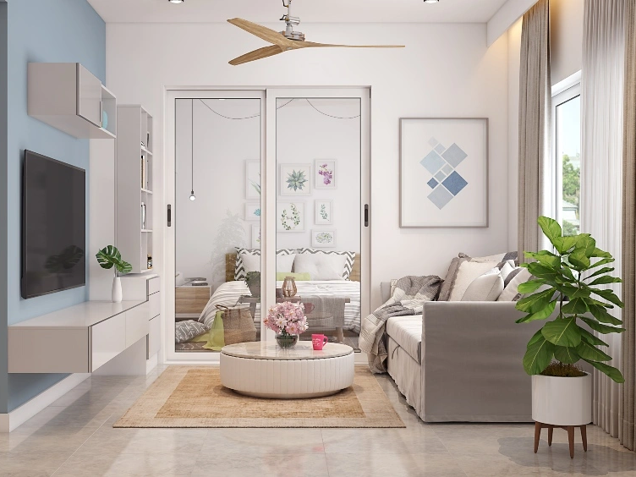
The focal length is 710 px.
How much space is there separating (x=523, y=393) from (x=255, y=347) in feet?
5.88

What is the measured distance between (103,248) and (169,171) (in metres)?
0.96

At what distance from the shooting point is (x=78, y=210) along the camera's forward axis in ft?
16.2

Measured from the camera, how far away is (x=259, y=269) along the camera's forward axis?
6.06 metres

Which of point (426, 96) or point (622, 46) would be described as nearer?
point (622, 46)

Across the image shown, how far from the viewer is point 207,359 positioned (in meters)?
6.02

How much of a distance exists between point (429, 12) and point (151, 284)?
310 centimetres

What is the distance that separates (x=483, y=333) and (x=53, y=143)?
293cm

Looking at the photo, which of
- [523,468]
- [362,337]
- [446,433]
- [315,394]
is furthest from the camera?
[362,337]

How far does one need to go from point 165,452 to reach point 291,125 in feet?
11.0

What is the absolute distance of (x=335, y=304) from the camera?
6.01 metres

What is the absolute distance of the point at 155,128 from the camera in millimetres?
5879

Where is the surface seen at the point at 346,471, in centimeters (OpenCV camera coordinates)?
(13, 104, 316)

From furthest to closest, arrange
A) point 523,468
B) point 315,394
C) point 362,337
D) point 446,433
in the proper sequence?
point 362,337 → point 315,394 → point 446,433 → point 523,468

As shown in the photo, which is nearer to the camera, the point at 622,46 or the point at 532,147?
the point at 622,46

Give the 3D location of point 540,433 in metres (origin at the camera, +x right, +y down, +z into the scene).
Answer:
(1.09, 0.96, 3.52)

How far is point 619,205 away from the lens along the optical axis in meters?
3.74

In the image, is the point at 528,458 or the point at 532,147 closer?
the point at 528,458

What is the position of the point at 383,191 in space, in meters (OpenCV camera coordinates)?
(0.55, -0.40, 6.00)

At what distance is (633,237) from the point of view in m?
3.47

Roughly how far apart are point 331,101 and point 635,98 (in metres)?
2.96

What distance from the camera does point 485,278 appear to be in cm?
480

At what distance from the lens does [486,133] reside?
6.02 m
